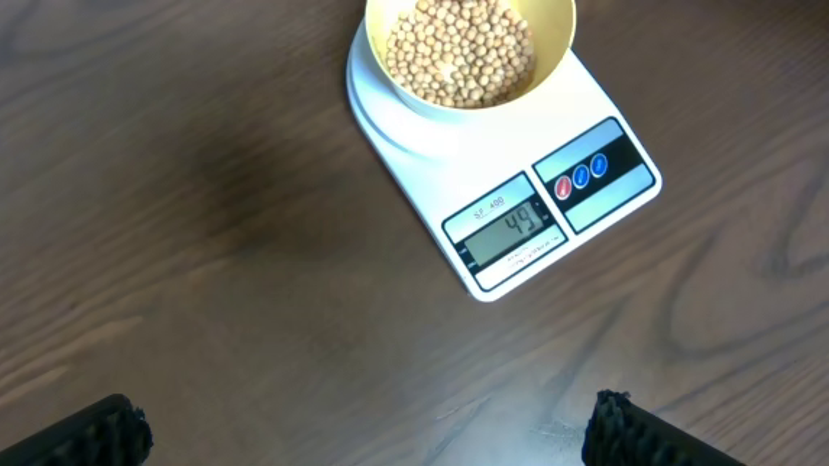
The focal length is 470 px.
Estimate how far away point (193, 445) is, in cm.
31.3
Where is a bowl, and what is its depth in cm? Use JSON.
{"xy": [557, 34], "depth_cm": 27.9}
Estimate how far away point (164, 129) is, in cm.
35.4
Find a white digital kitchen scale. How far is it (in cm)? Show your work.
Pixel: (518, 181)
Edge pixels: (397, 183), (580, 64)
Size in the image = sqrt((580 - 397)^2 + (183 - 64)^2) = 218 px
Actual size ≈ 15.2 cm
Distance = focal length * actual size / size in the image = 470 * 15.2 / 218 = 32.8 cm
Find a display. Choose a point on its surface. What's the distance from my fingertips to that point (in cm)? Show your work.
Where the fingertips would meet: pixel (364, 427), depth ≈ 9.5 cm
Display: pixel (518, 225), depth ≈ 31.1 cm
Ahead = object depth - fingertip depth = 31.1 - 9.5 = 21.6 cm
Right of the fingertips ≈ 10.0 cm
Down from the fingertips ≈ -5.8 cm
Total distance = sqrt(ahead^2 + right^2 + down^2) = sqrt(21.6^2 + 10.0^2 + (-5.8)^2) = 24.5 cm
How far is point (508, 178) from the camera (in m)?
0.313
